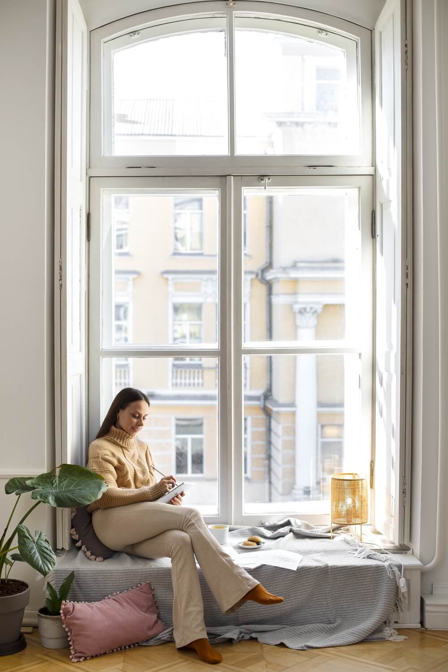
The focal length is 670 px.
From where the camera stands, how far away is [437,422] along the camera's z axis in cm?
302

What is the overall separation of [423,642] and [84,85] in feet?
10.1

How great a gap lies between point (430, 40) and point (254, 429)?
6.70 ft

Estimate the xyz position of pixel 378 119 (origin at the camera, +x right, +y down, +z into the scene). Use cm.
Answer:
(80, -112, 348)

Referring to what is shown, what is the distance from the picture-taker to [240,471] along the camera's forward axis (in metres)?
3.52

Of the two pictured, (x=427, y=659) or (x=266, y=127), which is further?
(x=266, y=127)

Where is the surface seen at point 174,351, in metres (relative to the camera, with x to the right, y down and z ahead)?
(-0.26, 0.08, 3.52)

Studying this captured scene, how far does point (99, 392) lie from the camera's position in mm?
3508

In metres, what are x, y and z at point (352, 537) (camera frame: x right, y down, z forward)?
(0.62, 0.98, 3.27)

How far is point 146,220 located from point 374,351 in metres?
1.38

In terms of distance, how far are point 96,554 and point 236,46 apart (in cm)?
266

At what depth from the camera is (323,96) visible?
360cm

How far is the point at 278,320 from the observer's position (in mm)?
3561

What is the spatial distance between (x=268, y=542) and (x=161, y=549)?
0.59 meters

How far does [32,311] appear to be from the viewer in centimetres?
301

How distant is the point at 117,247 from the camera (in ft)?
11.7

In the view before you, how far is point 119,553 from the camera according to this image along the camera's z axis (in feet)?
10.2

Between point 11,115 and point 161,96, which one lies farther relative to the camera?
point 161,96

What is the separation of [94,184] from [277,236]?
1.00 meters

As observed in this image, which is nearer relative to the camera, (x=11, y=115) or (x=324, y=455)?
(x=11, y=115)

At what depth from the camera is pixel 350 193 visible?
3.58 meters
